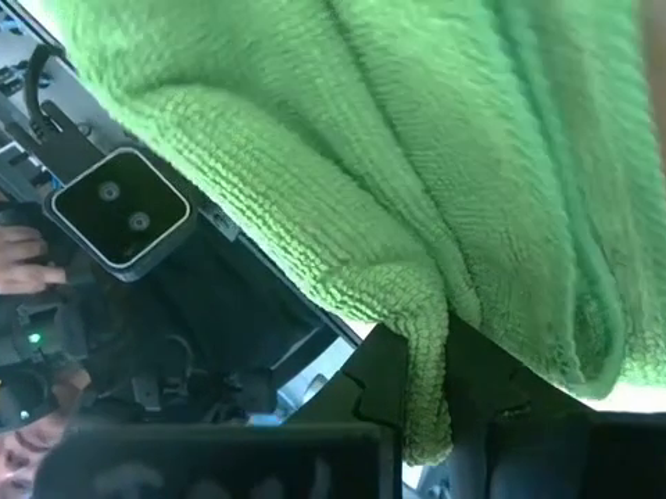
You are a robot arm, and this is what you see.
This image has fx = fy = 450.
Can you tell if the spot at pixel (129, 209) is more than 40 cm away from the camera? No
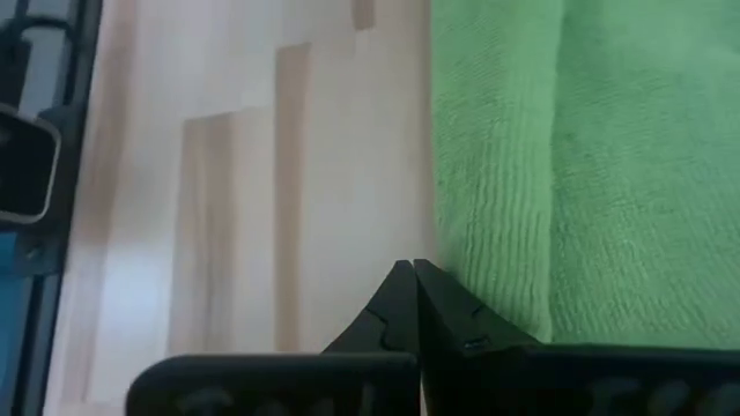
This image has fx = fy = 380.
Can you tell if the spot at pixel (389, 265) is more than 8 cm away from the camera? Yes
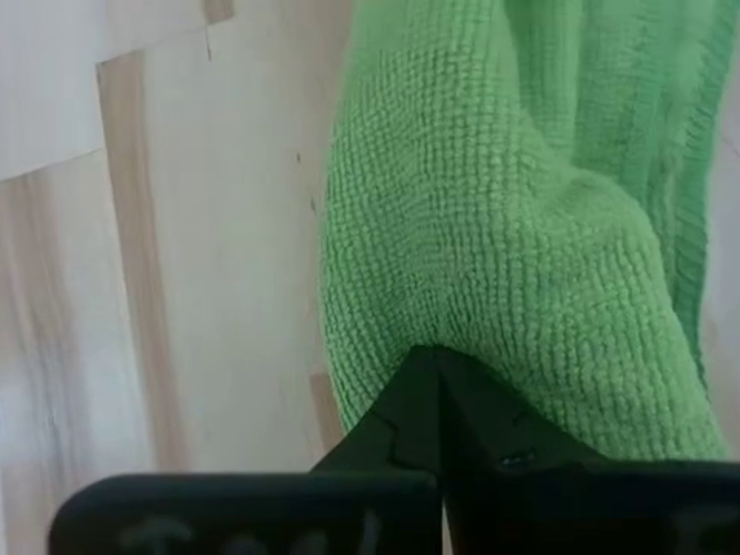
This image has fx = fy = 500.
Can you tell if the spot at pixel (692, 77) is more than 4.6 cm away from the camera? Yes
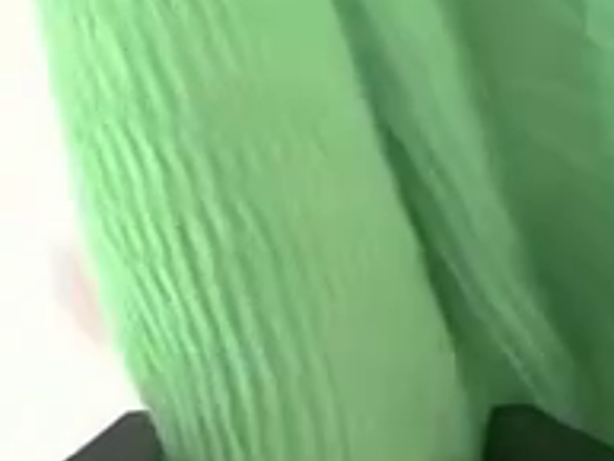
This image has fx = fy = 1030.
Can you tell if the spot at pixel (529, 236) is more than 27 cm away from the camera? No
